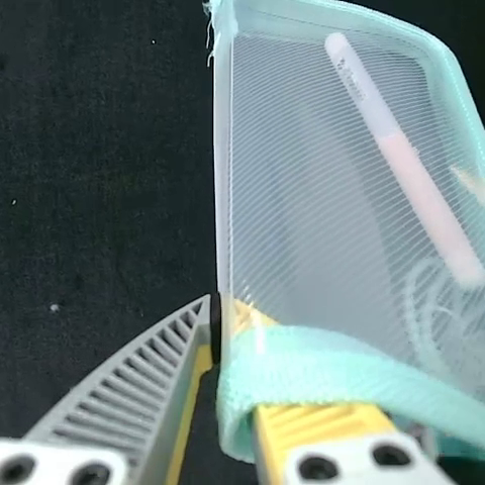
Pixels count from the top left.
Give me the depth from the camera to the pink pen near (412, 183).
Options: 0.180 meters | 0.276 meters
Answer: 0.180 meters
